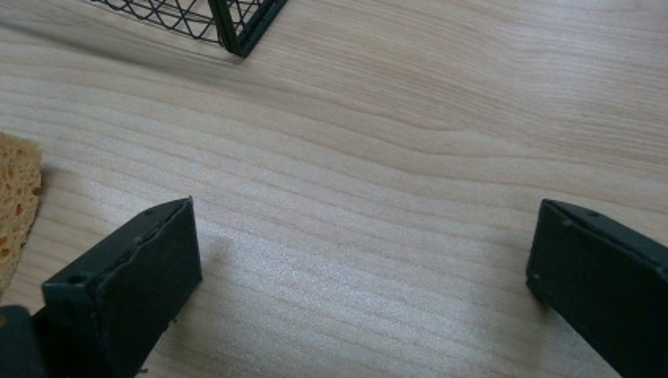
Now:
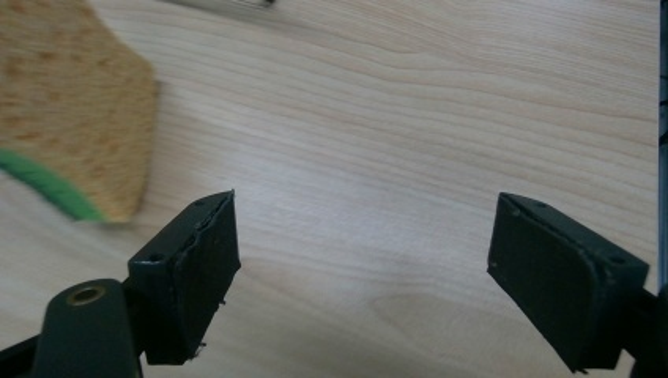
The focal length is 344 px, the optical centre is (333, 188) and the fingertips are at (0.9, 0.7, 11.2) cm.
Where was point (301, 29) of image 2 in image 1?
[283, 93]
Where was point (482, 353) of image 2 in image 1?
out of view
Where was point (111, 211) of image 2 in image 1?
out of view
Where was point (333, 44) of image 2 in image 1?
[328, 116]
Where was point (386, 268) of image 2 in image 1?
out of view
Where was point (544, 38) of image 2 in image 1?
[653, 109]
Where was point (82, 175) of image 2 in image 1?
out of view
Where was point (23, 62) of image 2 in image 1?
out of view
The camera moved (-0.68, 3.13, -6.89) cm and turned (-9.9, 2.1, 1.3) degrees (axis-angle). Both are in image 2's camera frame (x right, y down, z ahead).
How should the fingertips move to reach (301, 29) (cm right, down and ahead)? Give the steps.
In image 1: (283, 93)
Lens distortion: small
Corrected for the turn = (283, 93) rotated by (9.9, -2.1, -1.3) degrees = (263, 26)
Shift in x = 263 - 301 = -38 px
Pixels from centre = 263 - 333 = -70 px
Depth = (focal length * move right - pixels from centre * move ahead) / shift = (344 * (-0.68) - (-70) * (-6.89)) / (-38) = (-233.92 - 482.3) / (-38) = -716.22 / (-38) = 18.8 cm
Right of the camera = (x - centre x) * depth / focal length = (301 - 333) * 18.8 / 344 = -1.7 cm
Down from the camera = (y - centre y) * depth / focal length = (29 - 188) * 18.8 / 344 = -8.7 cm
Offset = (right, down, depth) - fingertips = (-1.7, -8.7, 18.8) - (0.9, 0.7, 11.2) = (-2.6, -9.4, 7.6) cm
Would closing now pinch that exact spot? no
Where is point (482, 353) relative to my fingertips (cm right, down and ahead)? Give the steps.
In image 1: out of view, so can't triangulate
Estimated depth ≈ 14.0 cm
Right of the camera = (x - centre x) * depth / focal length = (482 - 333) * 14.0 / 344 = 6.1 cm
Down from the camera = (y - centre y) * depth / focal length = (353 - 188) * 14.0 / 344 = 6.7 cm
Offset = (right, down, depth) - fingertips = (6.1, 6.7, 14.0) - (0.9, 0.7, 11.2) = (5.2, 6.0, 2.8) cm
Would closing now pinch that exact spot? no
